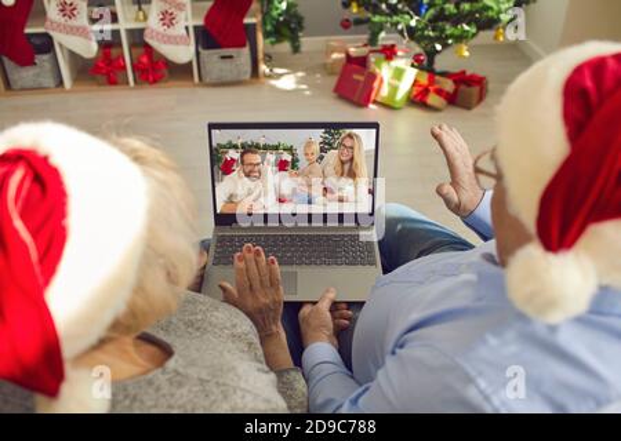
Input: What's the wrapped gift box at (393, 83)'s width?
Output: ~17.5 cm.
